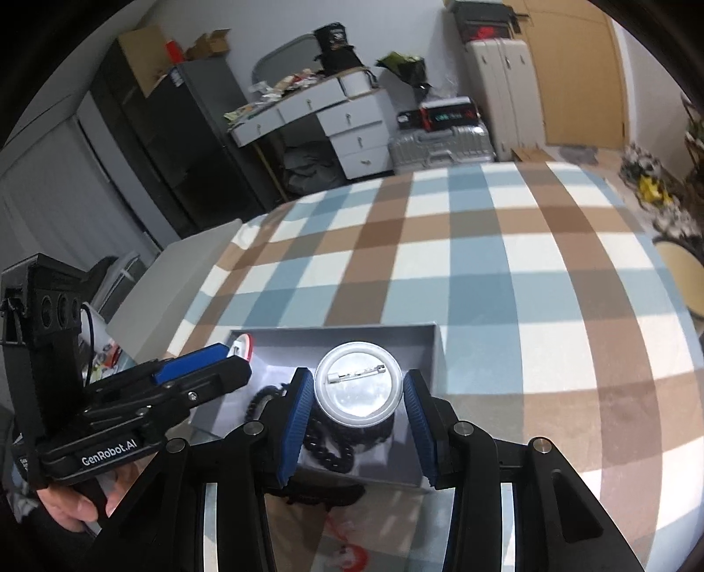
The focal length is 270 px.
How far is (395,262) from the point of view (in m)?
0.311

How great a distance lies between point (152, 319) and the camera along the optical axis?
15.01 inches

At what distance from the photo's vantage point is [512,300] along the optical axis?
219 mm

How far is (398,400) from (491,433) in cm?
9.2

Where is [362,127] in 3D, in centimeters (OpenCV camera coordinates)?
(1.4, -95.8, 122.9)

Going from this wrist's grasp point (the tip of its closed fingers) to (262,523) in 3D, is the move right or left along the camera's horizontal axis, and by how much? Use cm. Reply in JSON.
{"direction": "left", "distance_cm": 2.3}

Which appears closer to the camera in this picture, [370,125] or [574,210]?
[574,210]

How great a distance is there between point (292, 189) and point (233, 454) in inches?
76.53

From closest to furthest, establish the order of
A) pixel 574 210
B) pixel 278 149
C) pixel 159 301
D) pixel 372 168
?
pixel 574 210 → pixel 159 301 → pixel 372 168 → pixel 278 149

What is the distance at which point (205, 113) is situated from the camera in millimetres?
1219

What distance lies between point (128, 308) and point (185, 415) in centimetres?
64.2

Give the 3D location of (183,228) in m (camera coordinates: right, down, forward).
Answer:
(-1.787, -0.787, 2.238)

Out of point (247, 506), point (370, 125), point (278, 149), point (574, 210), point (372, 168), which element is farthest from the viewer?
point (278, 149)

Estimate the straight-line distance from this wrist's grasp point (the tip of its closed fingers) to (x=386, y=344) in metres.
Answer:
0.062

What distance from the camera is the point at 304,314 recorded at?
1.006ft

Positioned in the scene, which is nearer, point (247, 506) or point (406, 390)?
point (247, 506)

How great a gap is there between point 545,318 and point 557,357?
40 millimetres

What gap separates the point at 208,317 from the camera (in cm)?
38.6

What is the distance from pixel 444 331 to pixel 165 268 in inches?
25.67

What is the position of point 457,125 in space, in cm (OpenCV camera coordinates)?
(41.3, -76.7, 91.5)

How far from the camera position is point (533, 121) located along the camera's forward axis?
34.87 inches

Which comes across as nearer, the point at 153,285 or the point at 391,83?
the point at 153,285

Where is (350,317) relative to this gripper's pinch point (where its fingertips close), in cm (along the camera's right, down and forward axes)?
(-1.2, -2.5, 14.9)

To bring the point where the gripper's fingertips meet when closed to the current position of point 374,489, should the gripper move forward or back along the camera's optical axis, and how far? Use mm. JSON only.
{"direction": "forward", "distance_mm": 29}

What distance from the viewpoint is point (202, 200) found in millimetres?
1864

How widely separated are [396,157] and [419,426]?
125.8 cm

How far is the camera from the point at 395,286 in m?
0.285
